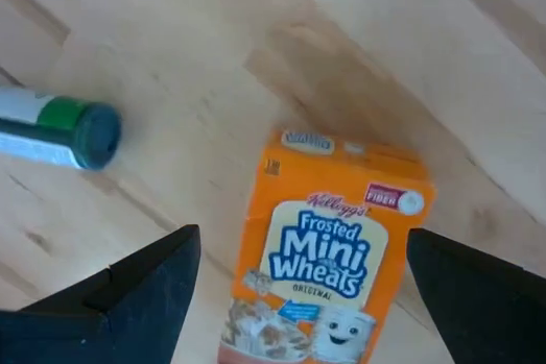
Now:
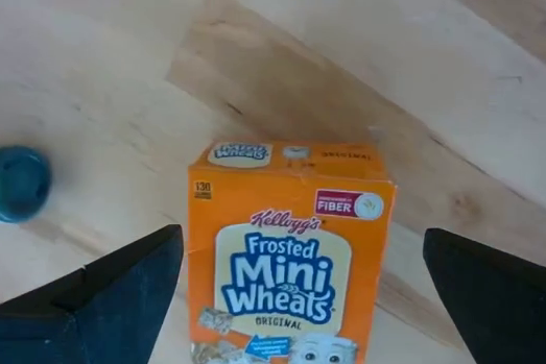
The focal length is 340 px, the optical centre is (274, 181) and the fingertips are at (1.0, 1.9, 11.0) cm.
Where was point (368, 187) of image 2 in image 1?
[413, 186]
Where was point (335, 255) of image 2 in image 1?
[374, 240]
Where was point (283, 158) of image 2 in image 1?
[344, 150]
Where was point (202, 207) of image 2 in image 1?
[268, 181]
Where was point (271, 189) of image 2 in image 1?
[330, 176]
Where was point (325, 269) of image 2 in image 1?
[362, 251]
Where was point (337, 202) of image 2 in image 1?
[385, 195]
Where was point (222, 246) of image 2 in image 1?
[278, 218]
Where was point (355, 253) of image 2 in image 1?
[391, 241]
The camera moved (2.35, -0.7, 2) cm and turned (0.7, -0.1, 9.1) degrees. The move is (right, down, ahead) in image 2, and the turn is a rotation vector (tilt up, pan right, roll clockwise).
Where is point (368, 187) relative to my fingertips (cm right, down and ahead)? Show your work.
Same point in image 1: (413, 186)
Lens distortion: small
With the camera's turn undone = (413, 186) rotated by (-0.7, 0.1, -9.1) degrees = (413, 168)
Shift in x = 413 - 368 = 45 px
Pixels from centre = 413 - 274 = 139 px
Depth = (focal length * move right - pixels from centre * move ahead) / shift = (340 * 2.35 - 139 * 2) / 45 = (799 - 278) / 45 = 521 / 45 = 11.6 cm
Right of the camera = (x - centre x) * depth / focal length = (368 - 274) * 11.6 / 340 = 3.2 cm
Down from the camera = (y - centre y) * depth / focal length = (187 - 181) * 11.6 / 340 = 0.2 cm
Offset = (right, down, depth) - fingertips = (3.2, 0.2, 11.6) - (1.0, 1.9, 11.0) = (2.2, -1.7, 0.6) cm
If I closed now, would that point be between the fingertips? maybe
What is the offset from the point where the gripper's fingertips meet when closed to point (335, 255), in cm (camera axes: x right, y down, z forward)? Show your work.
Same point in image 1: (374, 240)
Lens distortion: small
With the camera's turn undone = (374, 240) rotated by (-0.7, 0.1, -9.1) degrees = (383, 228)
Shift in x = 383 - 335 = 48 px
Pixels from centre = 383 - 274 = 109 px
Depth = (focal length * move right - pixels from centre * move ahead) / shift = (340 * 2.35 - 109 * 2) / 48 = (799 - 218) / 48 = 581 / 48 = 12.1 cm
Right of the camera = (x - centre x) * depth / focal length = (335 - 274) * 12.1 / 340 = 2.2 cm
Down from the camera = (y - centre y) * depth / focal length = (255 - 181) * 12.1 / 340 = 2.6 cm
Offset = (right, down, depth) - fingertips = (2.2, 2.6, 12.1) - (1.0, 1.9, 11.0) = (1.2, 0.7, 1.1) cm
If I closed now, would that point be between the fingertips? maybe
